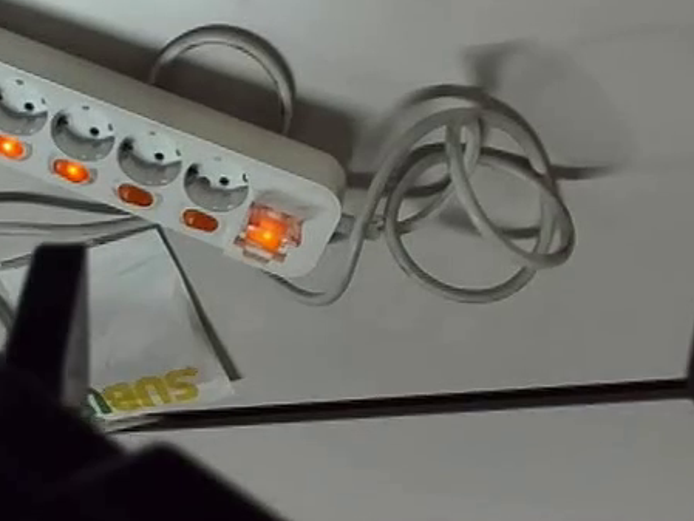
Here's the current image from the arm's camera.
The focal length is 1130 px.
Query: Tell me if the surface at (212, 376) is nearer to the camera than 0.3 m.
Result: no
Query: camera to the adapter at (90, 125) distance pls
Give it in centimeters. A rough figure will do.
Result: The depth is 66 cm.
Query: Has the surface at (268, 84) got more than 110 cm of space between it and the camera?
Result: no
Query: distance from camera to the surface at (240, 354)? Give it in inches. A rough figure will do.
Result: Around 32 in.
